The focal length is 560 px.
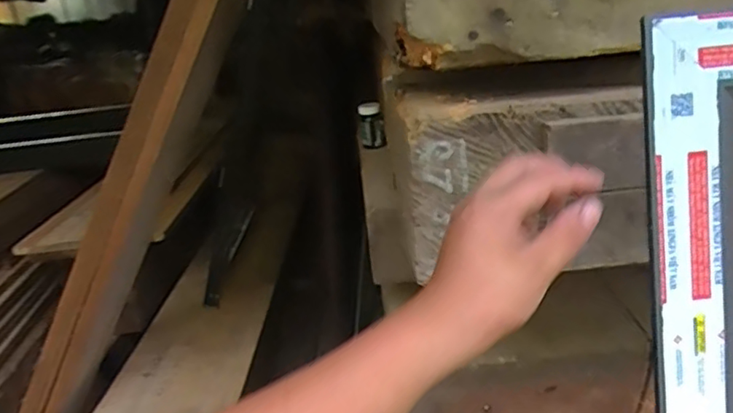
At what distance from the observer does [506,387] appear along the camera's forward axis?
0.987m

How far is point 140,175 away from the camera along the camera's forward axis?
3.559ft

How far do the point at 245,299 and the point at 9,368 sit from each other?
1017mm

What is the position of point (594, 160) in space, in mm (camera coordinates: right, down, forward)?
(245, -50, 598)

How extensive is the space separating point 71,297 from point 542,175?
117.3 cm

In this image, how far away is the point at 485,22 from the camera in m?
0.551

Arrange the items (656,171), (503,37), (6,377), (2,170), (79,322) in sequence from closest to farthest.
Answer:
1. (656,171)
2. (503,37)
3. (79,322)
4. (6,377)
5. (2,170)

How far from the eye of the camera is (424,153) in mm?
603

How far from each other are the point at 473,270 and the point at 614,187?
34.6cm

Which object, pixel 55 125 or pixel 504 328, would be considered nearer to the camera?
pixel 504 328

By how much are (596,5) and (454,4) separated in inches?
5.71

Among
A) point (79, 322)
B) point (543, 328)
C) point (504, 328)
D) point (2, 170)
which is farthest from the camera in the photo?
point (2, 170)

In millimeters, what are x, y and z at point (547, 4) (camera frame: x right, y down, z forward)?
(177, -197, 545)

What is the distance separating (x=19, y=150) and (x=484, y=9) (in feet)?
7.937

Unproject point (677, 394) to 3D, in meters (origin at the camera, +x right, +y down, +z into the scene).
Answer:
(0.255, 0.154, 0.459)

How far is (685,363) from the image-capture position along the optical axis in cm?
45.5

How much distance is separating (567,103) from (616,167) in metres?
0.086

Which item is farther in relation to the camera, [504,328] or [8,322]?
[8,322]

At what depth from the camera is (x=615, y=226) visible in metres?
0.617

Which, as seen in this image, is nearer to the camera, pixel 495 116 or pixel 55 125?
pixel 495 116

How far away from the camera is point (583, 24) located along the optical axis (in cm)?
56.1

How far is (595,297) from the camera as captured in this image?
3.010 ft

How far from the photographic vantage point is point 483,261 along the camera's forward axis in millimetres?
329
